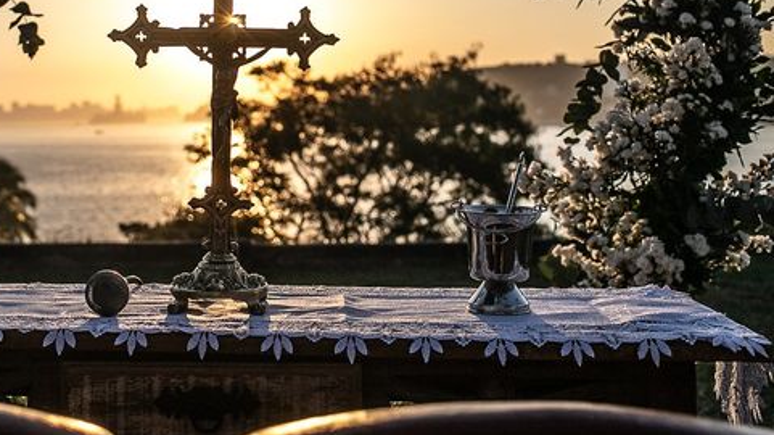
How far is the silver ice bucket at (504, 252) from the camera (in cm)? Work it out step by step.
Opposite edges: (498, 205), (498, 315)
Actual size ≈ 34.6 cm
Size in pixels = 315 - 205 = 110 px
Focal length ≈ 1230 px
Distance = focal length * actual size / size in pixels = 1230 * 34.6 / 110 = 386.9 cm
